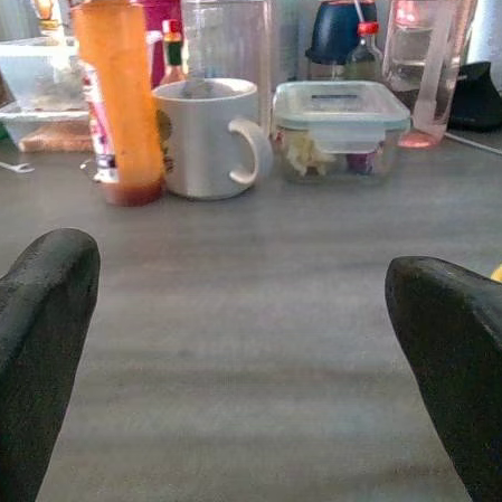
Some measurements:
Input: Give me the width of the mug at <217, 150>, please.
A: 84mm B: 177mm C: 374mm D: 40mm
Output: A
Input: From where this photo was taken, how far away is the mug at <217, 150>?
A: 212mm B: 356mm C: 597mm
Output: B
